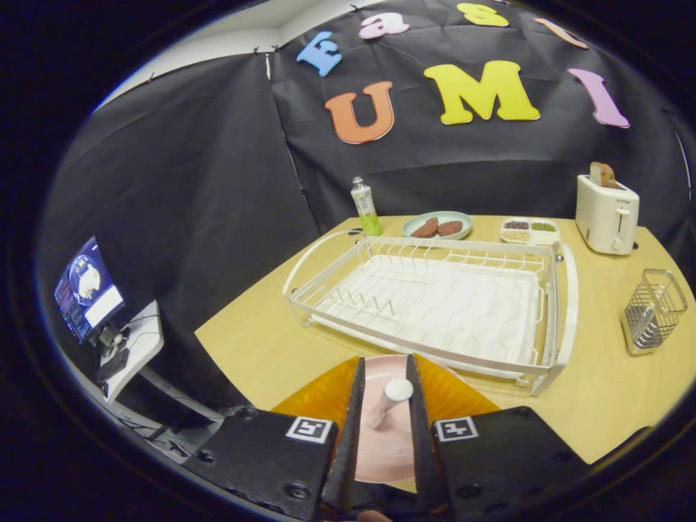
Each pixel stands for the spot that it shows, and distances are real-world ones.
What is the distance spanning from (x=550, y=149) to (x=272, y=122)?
1128 mm

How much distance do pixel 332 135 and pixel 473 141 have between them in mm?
566

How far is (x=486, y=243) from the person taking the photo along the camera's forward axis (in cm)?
35.7

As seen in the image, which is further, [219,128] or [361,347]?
[219,128]

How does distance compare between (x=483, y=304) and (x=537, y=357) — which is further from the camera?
(x=483, y=304)

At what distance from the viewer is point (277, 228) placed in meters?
0.999

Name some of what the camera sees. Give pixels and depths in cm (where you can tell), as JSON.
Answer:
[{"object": "light wooden table", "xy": [612, 383]}, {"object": "small white spoon", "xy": [388, 400]}, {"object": "pale pink round plate", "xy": [382, 435], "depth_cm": 17.1}, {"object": "little wire basket", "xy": [650, 309]}, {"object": "white toaster", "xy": [607, 210]}, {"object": "orange mat", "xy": [450, 396], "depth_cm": 8.3}]

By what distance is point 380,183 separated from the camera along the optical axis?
86.9 cm

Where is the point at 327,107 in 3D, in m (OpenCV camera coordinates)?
(-0.125, -0.743, 0.782)

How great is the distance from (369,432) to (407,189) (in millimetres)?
852

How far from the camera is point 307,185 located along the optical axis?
104.3 cm

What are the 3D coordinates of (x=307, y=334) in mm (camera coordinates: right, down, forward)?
(-77, 148, 394)

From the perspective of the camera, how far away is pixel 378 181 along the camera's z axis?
87.0 cm

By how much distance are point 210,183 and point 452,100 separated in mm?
944

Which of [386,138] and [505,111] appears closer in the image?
[505,111]

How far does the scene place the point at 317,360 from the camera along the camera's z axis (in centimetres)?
32.3

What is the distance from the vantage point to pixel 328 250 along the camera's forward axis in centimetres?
73.4

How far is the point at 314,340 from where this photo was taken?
372mm
